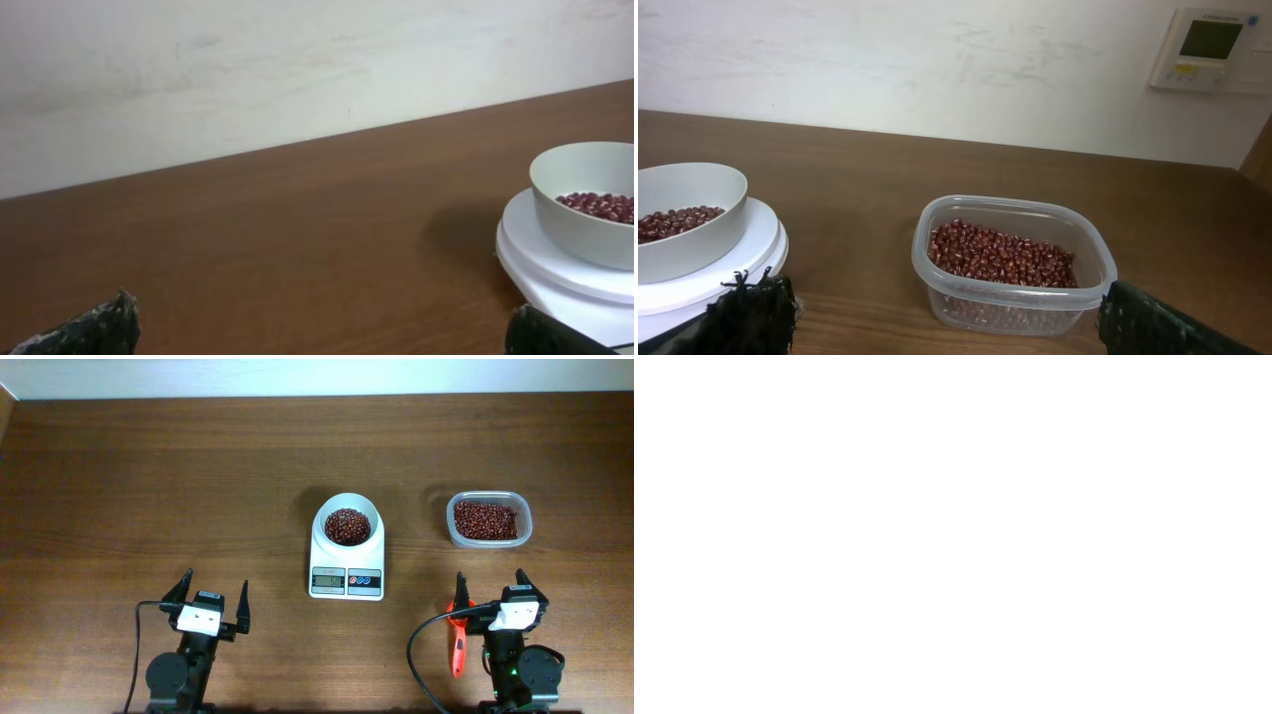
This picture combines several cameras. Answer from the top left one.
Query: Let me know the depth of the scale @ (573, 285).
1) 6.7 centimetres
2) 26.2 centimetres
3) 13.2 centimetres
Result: 2
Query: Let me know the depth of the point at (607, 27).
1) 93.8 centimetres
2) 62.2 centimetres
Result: 2
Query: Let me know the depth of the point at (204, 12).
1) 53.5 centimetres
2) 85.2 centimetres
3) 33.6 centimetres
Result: 1
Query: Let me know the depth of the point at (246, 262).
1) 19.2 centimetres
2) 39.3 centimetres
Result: 2
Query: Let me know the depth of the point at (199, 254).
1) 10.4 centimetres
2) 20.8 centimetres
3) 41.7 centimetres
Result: 3
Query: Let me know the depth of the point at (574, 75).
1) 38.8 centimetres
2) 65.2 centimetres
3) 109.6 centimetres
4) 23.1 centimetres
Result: 2
